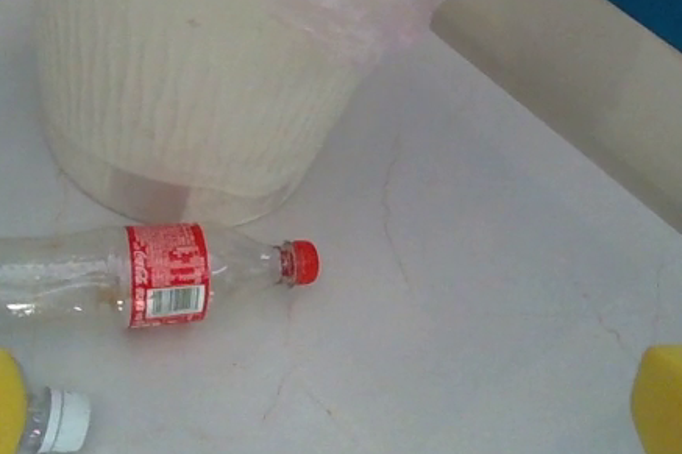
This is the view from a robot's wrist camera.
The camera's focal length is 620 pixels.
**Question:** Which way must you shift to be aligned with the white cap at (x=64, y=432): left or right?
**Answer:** Left

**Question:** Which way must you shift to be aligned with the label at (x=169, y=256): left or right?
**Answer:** Left

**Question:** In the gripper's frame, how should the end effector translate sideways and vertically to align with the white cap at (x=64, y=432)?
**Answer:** Left by 5.2 in, down by 7.6 in

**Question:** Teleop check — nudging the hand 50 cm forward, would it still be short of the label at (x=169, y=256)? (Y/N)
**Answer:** N

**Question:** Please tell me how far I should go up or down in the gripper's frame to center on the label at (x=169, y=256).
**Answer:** Down by 5.5 in

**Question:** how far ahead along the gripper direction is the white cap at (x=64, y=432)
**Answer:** Approximately 5.8 in

